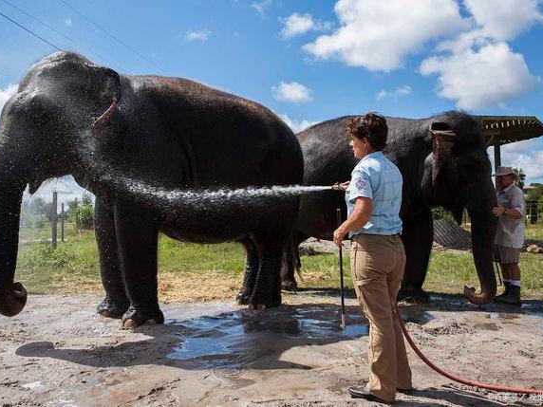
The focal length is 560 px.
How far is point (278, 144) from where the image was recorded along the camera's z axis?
6799 mm

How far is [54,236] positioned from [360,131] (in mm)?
13332

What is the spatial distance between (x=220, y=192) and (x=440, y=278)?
18.0 ft

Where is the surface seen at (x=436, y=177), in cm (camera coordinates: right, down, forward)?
(202, -32, 695)

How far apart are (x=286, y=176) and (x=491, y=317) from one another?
2820mm

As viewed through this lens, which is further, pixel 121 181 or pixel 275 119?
pixel 275 119

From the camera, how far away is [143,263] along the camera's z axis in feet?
17.6

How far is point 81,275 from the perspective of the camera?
34.5 ft

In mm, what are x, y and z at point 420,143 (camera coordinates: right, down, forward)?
(1923, -774, 7315)

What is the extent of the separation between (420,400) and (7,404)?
2.49 metres

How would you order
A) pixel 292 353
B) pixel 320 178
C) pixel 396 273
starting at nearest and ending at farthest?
pixel 396 273, pixel 292 353, pixel 320 178

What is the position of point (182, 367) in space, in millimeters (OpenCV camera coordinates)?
(-646, 1195, 4083)

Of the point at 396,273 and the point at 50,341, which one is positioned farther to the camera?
the point at 50,341

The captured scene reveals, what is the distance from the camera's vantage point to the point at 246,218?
6.52 meters

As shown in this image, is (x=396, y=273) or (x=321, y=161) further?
(x=321, y=161)

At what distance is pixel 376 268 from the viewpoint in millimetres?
3463

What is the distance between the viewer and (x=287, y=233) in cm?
700

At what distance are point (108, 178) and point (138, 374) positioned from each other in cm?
218

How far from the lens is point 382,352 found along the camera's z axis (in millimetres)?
3398

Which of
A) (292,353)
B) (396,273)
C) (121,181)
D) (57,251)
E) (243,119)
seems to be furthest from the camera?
(57,251)

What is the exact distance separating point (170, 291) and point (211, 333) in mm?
3144

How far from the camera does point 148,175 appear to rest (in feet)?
17.8

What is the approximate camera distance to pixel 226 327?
549 centimetres
